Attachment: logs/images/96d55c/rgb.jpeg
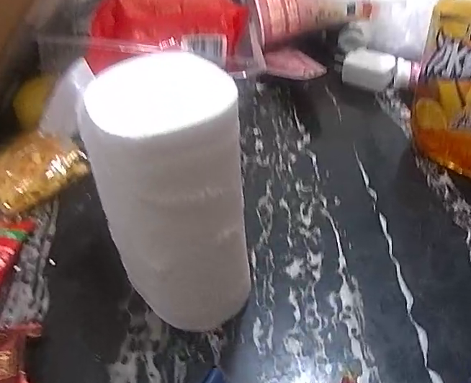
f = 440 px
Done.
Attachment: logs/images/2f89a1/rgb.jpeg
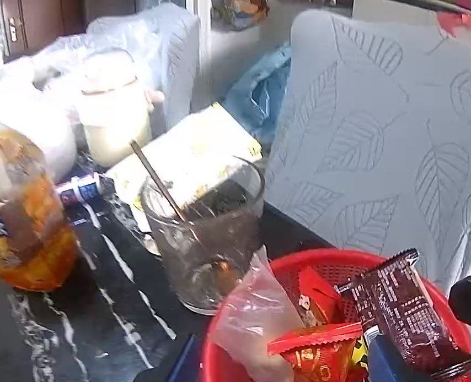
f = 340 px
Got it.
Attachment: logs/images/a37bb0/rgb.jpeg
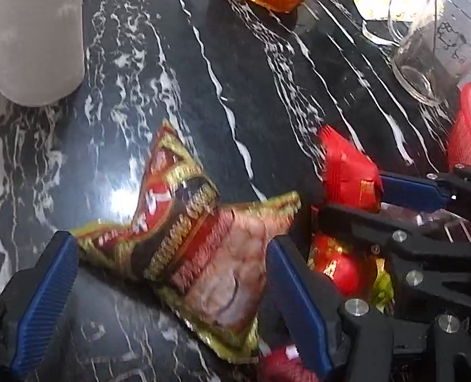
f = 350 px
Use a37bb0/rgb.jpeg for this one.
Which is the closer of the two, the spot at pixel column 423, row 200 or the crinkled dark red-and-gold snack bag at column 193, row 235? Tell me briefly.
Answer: The crinkled dark red-and-gold snack bag at column 193, row 235 is nearer.
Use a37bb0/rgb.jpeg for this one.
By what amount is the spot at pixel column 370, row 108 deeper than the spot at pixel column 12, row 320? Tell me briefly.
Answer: 21.4 cm behind.
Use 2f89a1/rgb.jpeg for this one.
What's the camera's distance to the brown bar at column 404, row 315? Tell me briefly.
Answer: Its depth is about 17.5 cm.
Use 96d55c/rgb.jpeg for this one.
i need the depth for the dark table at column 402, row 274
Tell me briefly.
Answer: It's about 25.3 cm away.
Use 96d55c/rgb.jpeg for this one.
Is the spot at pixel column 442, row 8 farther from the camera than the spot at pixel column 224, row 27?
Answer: No
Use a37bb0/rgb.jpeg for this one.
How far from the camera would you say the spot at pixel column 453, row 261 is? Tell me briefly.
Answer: Roughly 11.8 cm.
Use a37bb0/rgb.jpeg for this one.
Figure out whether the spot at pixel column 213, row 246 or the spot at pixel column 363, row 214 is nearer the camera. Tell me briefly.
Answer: That's the spot at pixel column 213, row 246.
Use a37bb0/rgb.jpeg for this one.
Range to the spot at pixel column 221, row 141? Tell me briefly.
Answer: The depth is 21.2 cm.
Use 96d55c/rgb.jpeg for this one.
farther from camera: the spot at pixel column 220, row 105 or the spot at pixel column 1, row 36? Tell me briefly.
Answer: That would be the spot at pixel column 1, row 36.
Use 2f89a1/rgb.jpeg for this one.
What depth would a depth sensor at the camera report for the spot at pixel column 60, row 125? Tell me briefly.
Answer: The spot at pixel column 60, row 125 sits about 41.3 cm away.
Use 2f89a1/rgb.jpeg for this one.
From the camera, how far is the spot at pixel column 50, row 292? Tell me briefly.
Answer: 29.3 cm from the camera.
